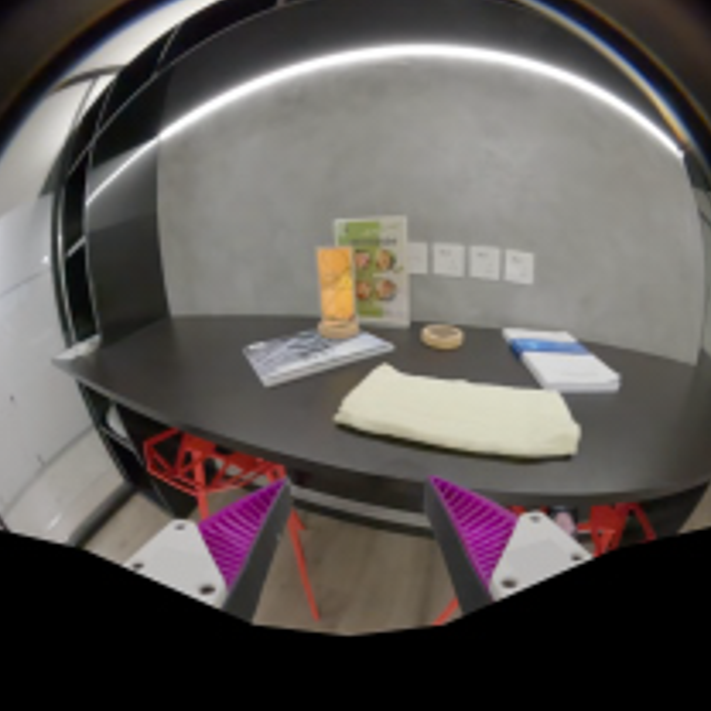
Input: Please tell me the depth of the blue-and-white book at pixel 558,357 as seen from the camera.
Output: 56.4 cm.
Input: Is the distance from the camera to the dark table at pixel 206,367 greater than the distance to the spot at 357,575?
Output: no
Input: The cream towel at pixel 456,411 and the spot at pixel 364,278: which of them is farther from the lens?
Output: The spot at pixel 364,278 is more distant.
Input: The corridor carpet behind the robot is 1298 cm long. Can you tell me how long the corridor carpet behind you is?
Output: The corridor carpet behind me is 1298 cm long.
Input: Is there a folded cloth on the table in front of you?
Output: Yes, a folded cloth is lying on the table.
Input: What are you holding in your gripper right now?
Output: I'm not holding anything; my gripper is open and empty.
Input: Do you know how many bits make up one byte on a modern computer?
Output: Eight bits
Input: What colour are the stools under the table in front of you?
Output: Red
